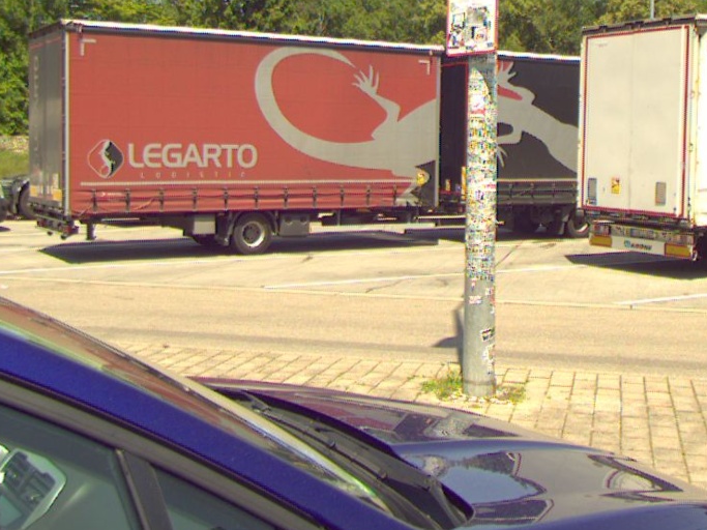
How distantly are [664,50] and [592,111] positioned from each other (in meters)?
1.79

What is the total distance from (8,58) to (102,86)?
25121 millimetres

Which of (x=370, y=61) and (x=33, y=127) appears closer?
(x=33, y=127)

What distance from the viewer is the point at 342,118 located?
19942 mm

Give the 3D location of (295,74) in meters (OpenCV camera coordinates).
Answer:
(-1.11, -3.51, 19.27)

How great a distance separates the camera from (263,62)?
61.9 ft

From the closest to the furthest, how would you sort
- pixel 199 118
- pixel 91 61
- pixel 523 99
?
pixel 91 61 → pixel 199 118 → pixel 523 99

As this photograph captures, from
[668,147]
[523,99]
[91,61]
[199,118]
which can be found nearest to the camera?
[668,147]

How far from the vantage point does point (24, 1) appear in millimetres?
40118

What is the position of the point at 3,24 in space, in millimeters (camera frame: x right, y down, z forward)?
(-14057, -9295, 40302)

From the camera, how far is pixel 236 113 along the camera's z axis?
1872 cm

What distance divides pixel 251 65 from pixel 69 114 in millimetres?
3522

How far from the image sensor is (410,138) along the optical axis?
68.0 ft

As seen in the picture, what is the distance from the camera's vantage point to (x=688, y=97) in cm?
1576

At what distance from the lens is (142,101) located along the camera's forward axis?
17.8m

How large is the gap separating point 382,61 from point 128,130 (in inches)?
214

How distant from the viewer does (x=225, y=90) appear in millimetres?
18597

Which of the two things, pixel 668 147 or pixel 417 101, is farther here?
pixel 417 101

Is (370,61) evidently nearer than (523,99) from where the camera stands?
Yes

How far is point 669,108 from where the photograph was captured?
52.5 feet

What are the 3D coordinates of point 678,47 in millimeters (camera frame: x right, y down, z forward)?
(4932, -3199, 15369)

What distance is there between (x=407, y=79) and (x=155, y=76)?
5343mm

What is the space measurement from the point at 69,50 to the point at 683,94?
10.1m
